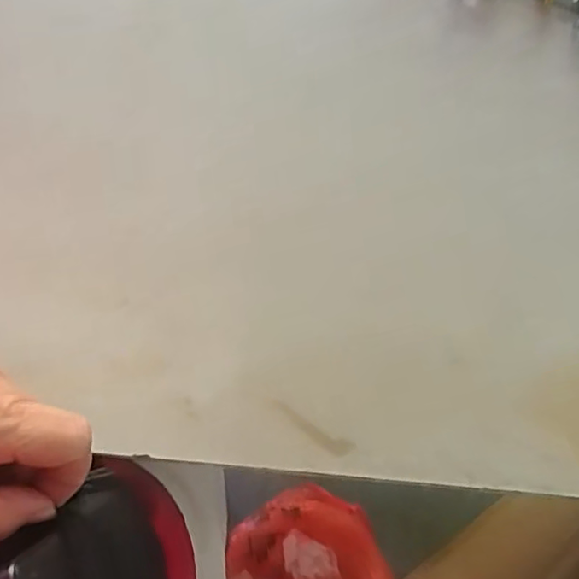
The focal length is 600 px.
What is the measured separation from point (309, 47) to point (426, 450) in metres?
0.271

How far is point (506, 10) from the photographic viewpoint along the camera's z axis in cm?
44.1

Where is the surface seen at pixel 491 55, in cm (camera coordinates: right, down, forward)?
(13.3, -15.4, 42.8)

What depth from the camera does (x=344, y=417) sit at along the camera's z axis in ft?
1.103

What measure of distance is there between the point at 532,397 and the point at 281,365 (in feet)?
0.480

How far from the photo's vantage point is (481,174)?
15.63 inches

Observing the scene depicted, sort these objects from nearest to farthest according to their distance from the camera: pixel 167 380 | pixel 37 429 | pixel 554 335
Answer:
pixel 37 429
pixel 167 380
pixel 554 335

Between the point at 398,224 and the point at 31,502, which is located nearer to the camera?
the point at 31,502

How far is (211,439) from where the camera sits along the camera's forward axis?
31.9cm

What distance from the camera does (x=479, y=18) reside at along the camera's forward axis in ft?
1.439

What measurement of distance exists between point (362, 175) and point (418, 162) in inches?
1.41

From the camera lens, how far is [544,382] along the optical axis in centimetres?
35.9

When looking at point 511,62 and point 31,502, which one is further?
point 511,62

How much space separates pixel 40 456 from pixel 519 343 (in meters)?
0.274

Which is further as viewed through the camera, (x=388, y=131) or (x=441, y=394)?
(x=388, y=131)

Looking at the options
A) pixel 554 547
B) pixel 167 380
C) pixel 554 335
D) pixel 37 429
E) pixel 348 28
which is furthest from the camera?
pixel 554 547

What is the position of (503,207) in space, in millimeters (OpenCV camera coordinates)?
(131, -49, 389)

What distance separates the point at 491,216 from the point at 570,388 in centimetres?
11.3

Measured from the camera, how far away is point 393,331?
1.177 feet

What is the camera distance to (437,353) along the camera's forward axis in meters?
0.356

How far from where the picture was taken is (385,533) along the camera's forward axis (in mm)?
1024

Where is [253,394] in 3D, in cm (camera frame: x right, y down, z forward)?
(-2.1, 5.9, 33.2)

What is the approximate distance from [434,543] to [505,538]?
0.151m
